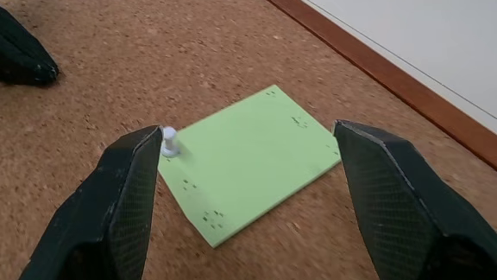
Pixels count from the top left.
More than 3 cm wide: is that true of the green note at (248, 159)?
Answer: Yes.
